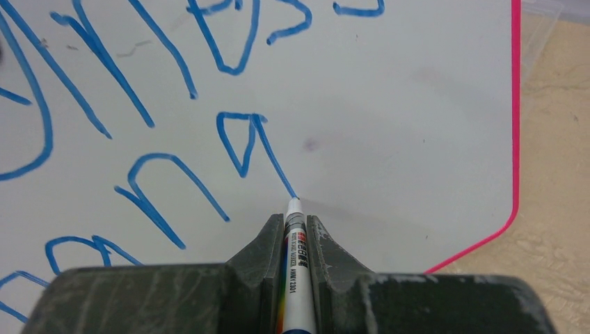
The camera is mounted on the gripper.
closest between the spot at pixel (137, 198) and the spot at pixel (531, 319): The spot at pixel (531, 319).
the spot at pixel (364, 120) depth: 16.4 cm.
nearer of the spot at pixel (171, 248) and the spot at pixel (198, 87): The spot at pixel (198, 87).
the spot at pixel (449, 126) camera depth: 17.6 cm.
